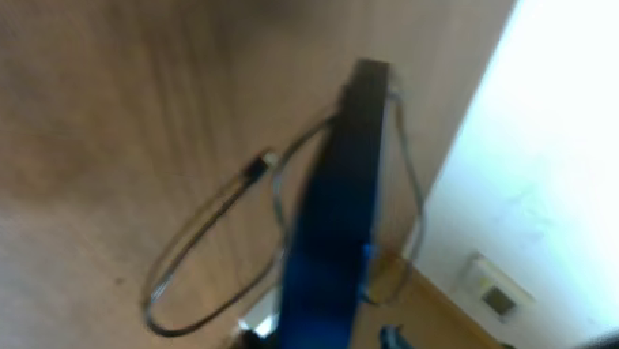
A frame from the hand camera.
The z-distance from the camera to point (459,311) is 38.8 inches.
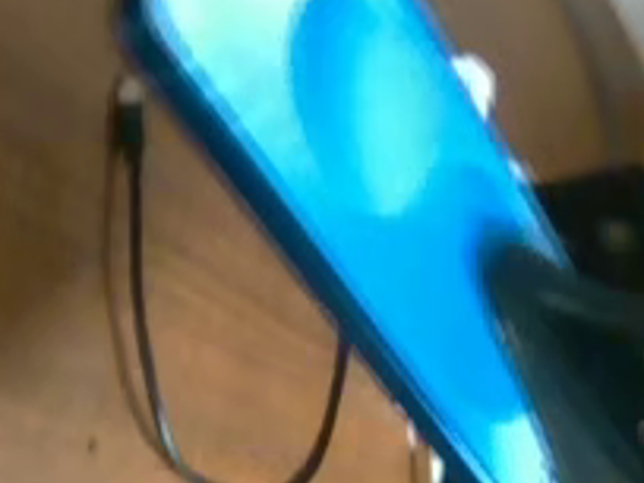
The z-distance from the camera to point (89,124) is 14.9 inches.
